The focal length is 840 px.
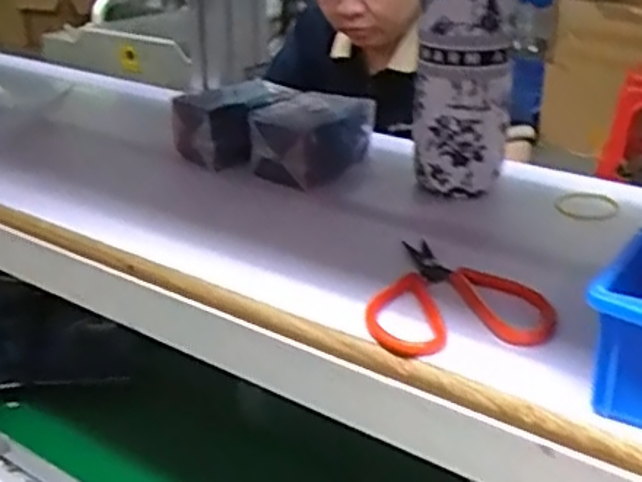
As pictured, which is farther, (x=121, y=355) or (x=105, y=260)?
(x=121, y=355)

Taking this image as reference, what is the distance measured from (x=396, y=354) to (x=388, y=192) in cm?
19.9

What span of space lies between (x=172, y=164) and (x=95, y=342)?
0.25 metres

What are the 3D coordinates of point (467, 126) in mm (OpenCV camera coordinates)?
(100, -78, 565)

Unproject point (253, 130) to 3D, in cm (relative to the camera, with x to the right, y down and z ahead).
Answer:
(-5.0, -8.1, 61.7)

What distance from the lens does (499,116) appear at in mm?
572

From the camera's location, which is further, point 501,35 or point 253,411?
point 253,411

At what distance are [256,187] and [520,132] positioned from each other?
55.6cm

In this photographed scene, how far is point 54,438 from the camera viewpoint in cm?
73.7

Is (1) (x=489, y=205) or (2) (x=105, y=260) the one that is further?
(1) (x=489, y=205)

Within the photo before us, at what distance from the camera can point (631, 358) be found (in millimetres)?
346

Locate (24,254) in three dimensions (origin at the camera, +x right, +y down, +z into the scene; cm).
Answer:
(-20.2, 0.9, 57.3)

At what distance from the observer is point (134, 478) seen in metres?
0.69

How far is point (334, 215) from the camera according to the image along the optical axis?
0.60 m

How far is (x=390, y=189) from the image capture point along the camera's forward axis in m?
0.60

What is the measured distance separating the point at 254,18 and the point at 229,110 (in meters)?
0.24

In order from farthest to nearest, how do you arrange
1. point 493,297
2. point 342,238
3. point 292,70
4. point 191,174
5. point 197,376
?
1. point 292,70
2. point 197,376
3. point 191,174
4. point 342,238
5. point 493,297

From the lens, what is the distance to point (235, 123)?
2.044 ft

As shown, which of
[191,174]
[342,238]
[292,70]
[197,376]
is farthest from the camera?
[292,70]

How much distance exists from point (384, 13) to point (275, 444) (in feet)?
1.83

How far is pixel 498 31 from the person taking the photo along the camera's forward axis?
54.3cm

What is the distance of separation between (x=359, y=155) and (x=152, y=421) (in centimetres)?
36.9

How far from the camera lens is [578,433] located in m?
0.37
